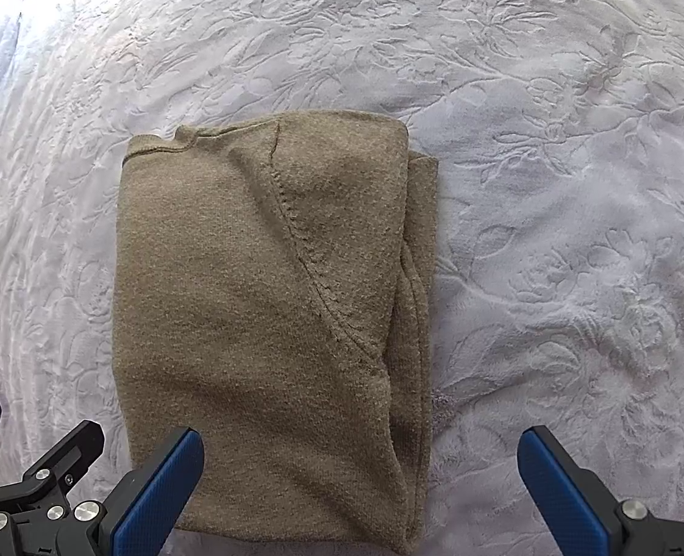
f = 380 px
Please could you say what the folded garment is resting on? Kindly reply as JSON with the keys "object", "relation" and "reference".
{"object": "folded brown garment", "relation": "on", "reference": "pale lilac embossed bedspread"}
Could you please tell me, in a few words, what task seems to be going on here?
Folding or handling a garment
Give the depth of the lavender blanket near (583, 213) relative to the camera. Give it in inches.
The camera is 8.0 inches from the lavender blanket near (583, 213).
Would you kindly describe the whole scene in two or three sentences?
A brown knitted garment, neatly folded into a rough rectangle, lies on a pale lilac cover embossed with a floral pattern. Two dark gripper fingers with blue pads reach in from the bottom left and bottom right. Brighter light falls on the upper left of the cover.
